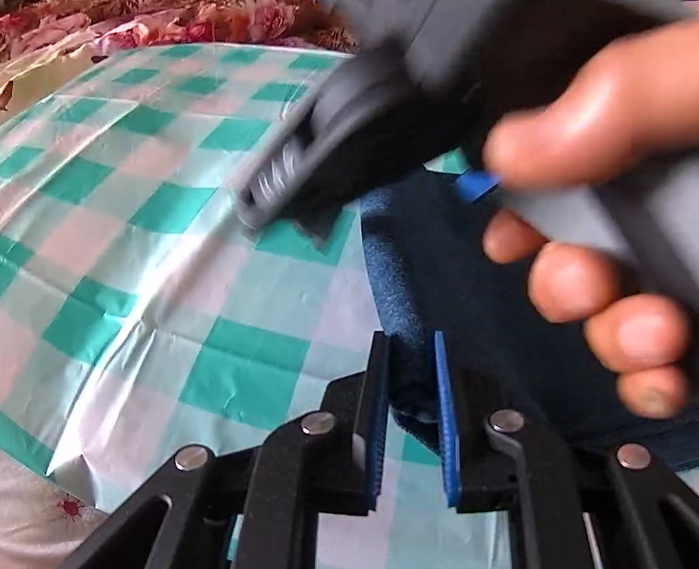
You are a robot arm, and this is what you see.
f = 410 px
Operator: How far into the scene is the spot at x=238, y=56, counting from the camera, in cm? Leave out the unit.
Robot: 53.9
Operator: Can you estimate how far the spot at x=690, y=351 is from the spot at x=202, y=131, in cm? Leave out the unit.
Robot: 42.1
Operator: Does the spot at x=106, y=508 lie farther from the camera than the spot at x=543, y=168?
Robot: yes
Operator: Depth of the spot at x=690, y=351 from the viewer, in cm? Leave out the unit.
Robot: 6.3
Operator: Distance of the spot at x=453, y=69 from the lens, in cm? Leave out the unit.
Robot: 6.3
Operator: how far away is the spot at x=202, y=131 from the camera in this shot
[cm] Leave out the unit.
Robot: 38.1
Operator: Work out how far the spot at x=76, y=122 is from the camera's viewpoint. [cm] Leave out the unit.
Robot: 38.2
